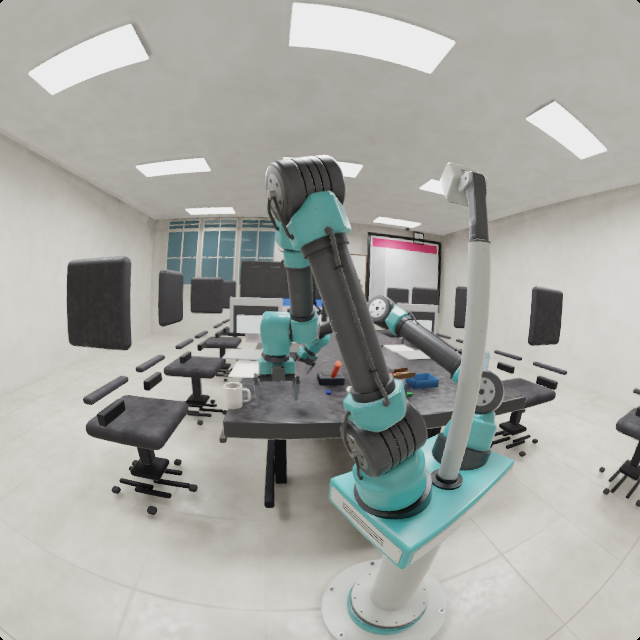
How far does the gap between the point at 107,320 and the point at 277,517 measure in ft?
4.787

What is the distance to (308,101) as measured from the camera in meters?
2.170

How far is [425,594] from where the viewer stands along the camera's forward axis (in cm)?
62.1

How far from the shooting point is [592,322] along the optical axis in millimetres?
2828

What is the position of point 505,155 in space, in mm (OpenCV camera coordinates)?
(2471, -2191, 2550)

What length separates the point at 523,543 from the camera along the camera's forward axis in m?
0.827

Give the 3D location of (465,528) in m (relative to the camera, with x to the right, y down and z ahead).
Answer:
(0.841, 1.206, 1.082)

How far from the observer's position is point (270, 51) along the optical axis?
1.415 metres

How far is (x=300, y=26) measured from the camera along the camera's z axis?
3.668 ft

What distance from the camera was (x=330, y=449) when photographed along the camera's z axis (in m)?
2.084

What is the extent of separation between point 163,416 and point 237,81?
2.828 m

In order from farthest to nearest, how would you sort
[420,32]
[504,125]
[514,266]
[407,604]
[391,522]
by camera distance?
1. [514,266]
2. [504,125]
3. [420,32]
4. [407,604]
5. [391,522]

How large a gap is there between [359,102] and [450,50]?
1.144 meters

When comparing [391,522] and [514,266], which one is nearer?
[391,522]

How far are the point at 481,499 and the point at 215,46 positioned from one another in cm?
301.3

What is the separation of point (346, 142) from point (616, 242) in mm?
4432

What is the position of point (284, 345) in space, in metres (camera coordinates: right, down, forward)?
(-0.090, 0.064, 0.680)

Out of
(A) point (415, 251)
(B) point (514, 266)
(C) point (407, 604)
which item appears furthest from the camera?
(A) point (415, 251)

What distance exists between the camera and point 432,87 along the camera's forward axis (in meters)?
1.716

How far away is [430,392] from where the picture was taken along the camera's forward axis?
1.332m

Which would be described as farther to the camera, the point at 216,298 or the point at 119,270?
the point at 216,298

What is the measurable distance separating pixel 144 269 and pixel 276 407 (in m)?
6.945

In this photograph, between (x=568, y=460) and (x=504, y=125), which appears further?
(x=504, y=125)
